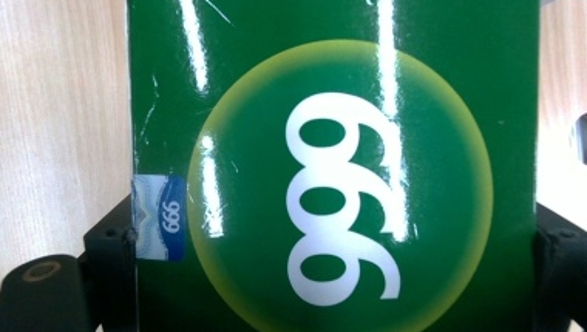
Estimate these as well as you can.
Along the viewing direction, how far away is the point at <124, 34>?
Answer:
9.4 inches
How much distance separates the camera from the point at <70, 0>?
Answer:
9.1 inches
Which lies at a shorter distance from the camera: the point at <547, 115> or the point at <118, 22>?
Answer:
the point at <118, 22>
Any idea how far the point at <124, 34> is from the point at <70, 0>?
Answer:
1.6 inches
